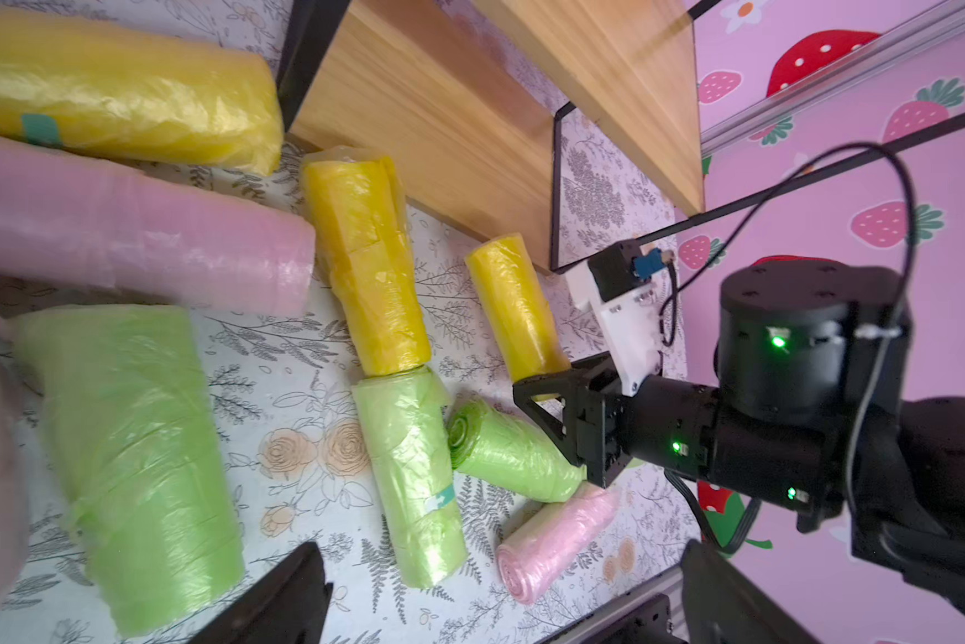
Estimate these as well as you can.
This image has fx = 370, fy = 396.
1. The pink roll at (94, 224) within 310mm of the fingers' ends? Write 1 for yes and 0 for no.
1
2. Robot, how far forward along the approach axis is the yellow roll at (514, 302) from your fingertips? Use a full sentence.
For the fingertips to be even with the yellow roll at (514, 302), the arm must advance 214mm.
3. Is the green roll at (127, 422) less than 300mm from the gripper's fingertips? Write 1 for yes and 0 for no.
1
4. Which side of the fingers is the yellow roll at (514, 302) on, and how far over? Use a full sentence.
Centering the tool tip on the yellow roll at (514, 302) calls for a sideways translation of 3mm to the right.
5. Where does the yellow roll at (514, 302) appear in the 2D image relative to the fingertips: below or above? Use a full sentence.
The yellow roll at (514, 302) appears above the fingertips in the 2D image.
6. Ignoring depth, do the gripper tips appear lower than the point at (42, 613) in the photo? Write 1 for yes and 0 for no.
0.
